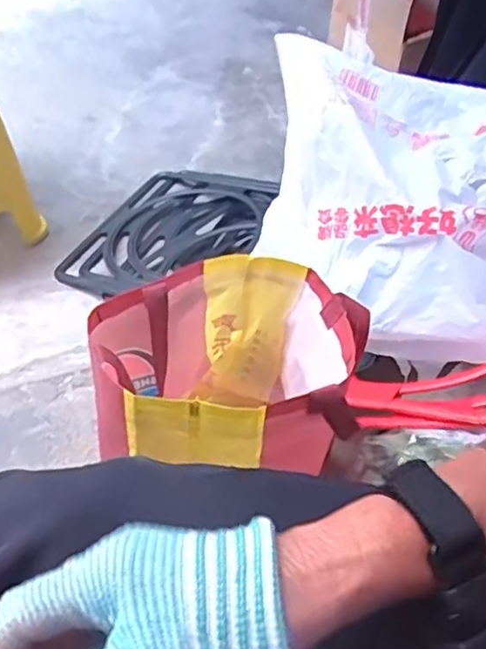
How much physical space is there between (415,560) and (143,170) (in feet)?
3.43

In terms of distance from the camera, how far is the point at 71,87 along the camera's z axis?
1.34 m

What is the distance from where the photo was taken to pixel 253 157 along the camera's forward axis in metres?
1.27

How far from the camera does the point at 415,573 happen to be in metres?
0.26

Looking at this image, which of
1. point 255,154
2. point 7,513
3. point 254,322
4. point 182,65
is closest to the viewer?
point 7,513

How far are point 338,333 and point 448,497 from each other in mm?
380

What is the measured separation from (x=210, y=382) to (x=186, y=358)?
0.10 m

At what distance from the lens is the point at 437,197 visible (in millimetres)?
727

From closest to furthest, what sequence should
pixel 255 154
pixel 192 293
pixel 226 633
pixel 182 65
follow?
pixel 226 633 < pixel 192 293 < pixel 255 154 < pixel 182 65

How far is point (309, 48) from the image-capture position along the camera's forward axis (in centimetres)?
81.6

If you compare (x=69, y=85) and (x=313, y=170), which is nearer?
(x=313, y=170)

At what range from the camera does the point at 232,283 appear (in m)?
0.72

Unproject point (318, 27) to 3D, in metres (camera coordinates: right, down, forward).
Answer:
(0.156, -0.613, 1.404)

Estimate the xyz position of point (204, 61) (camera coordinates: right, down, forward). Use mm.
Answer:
(-85, -574, 1477)

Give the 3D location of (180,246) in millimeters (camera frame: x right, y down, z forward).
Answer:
(-102, -126, 1082)

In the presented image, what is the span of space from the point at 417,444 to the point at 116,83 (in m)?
1.05

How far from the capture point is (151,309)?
67.1 centimetres

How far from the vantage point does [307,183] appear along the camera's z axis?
819mm

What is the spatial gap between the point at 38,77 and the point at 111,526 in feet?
3.86

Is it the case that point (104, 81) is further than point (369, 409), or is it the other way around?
point (104, 81)

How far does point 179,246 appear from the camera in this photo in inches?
42.58

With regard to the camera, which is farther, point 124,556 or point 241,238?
point 241,238

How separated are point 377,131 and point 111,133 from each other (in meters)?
0.67
